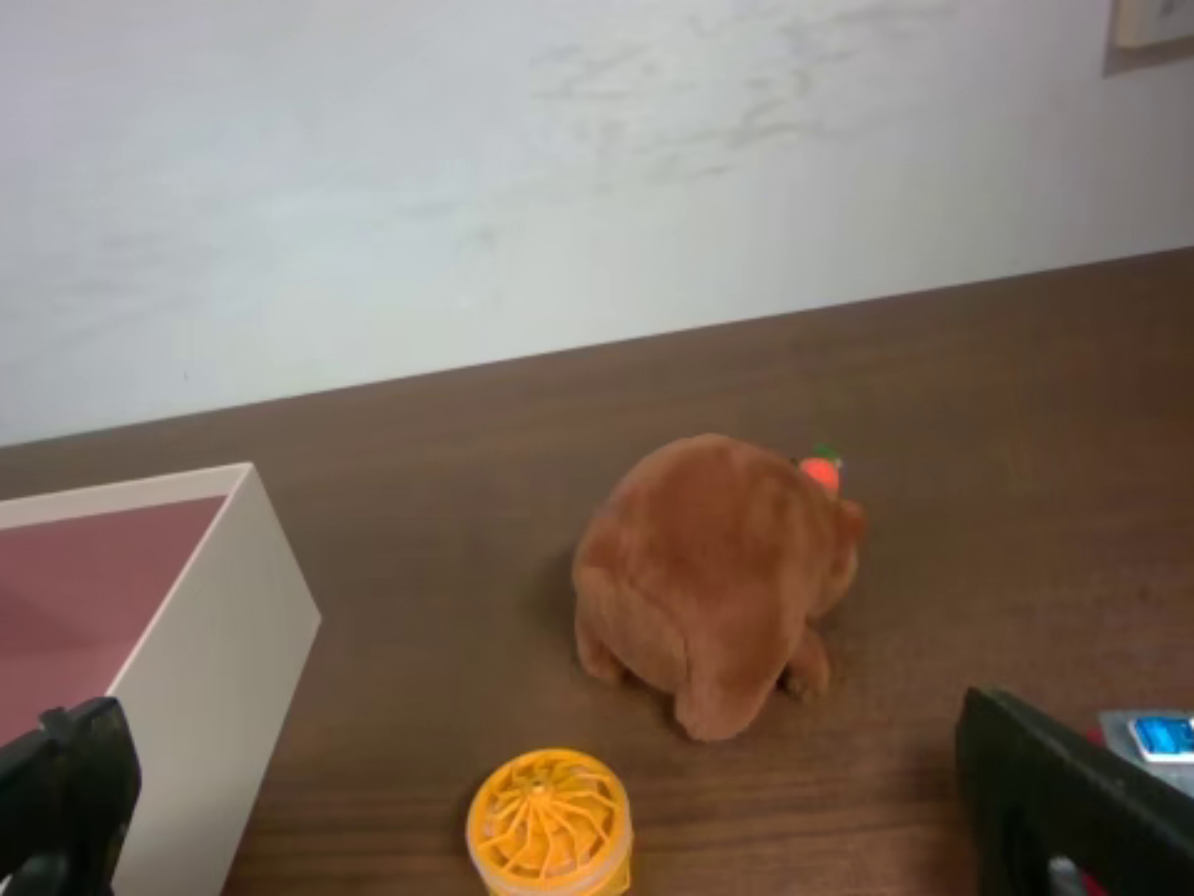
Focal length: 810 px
* **the brown plush at x=715, y=558 - width:** 10.1cm
* **camera-to-brown plush at x=715, y=558 distance:** 27.6cm
